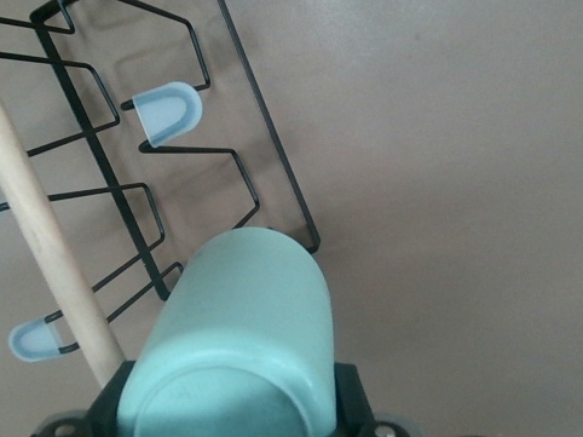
Operator: Find the depth of pixel (154, 63).
Robot: About 320 millimeters
Operator: Distance of pixel (498, 189) from camera < 130 millimeters? (yes/no)
Robot: No
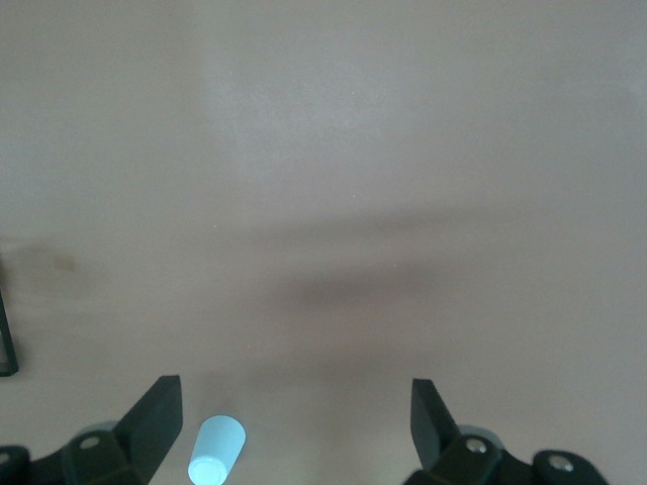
Operator: Find the depth of pixel (624, 402).
Robot: About 616 millimeters
Operator: Distance of pixel (596, 309) from camera < 1300 millimeters? (yes/no)
Robot: Yes
